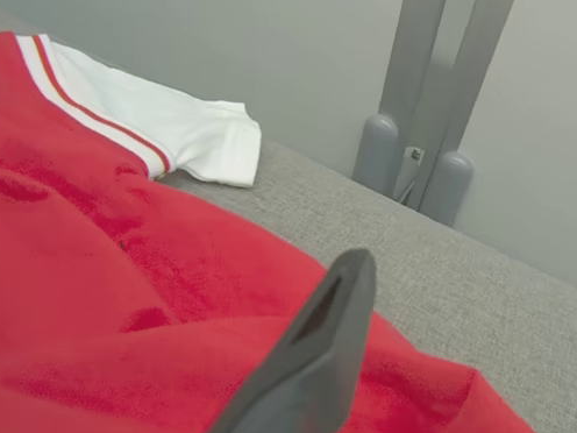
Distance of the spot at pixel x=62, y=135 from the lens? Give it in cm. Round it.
32

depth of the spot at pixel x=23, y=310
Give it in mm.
245

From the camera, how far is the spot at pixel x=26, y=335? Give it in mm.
237

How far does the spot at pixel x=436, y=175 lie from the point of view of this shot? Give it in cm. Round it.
61

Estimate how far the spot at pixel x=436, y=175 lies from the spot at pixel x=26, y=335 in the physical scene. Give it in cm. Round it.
46

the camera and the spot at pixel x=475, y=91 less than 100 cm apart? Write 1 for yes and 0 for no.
1

